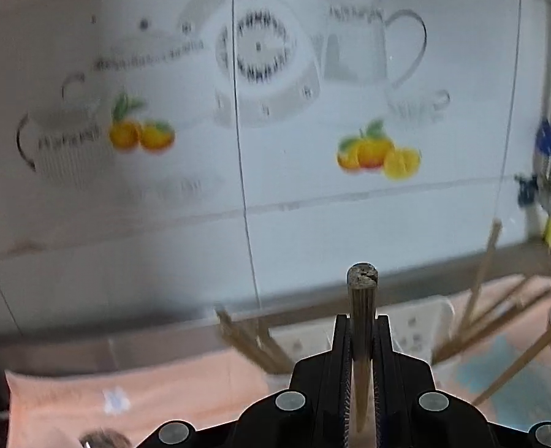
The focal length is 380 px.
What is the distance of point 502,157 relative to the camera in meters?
0.42

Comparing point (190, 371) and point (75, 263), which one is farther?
point (190, 371)

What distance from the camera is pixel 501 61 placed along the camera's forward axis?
36.0cm

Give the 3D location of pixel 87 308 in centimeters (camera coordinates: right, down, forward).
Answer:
(-23.1, 9.7, 40.8)

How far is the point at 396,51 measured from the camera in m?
0.34

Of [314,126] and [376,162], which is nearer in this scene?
[314,126]

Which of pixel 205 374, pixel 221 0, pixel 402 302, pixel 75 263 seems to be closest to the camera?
pixel 221 0

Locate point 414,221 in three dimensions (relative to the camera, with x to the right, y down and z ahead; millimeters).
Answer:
(167, -3, 437)

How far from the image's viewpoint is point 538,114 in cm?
39.8

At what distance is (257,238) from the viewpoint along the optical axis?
41.0cm

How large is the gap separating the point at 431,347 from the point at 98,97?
0.44 m

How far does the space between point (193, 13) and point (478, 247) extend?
465mm

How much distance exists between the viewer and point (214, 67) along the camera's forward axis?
0.33 m

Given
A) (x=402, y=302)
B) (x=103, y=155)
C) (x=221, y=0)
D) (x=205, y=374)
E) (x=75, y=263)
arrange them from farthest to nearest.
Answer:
1. (x=402, y=302)
2. (x=205, y=374)
3. (x=75, y=263)
4. (x=103, y=155)
5. (x=221, y=0)

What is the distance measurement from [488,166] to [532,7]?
0.732 feet

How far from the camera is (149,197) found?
369 mm

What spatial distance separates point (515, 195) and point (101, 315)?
56.8cm

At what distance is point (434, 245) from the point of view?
45.9cm

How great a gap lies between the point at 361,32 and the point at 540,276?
461mm

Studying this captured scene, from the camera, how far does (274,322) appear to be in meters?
0.43

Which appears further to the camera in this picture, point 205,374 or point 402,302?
point 402,302

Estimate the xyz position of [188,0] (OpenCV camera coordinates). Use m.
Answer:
(-0.089, -0.197, 0.293)

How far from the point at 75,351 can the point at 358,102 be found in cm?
43.2
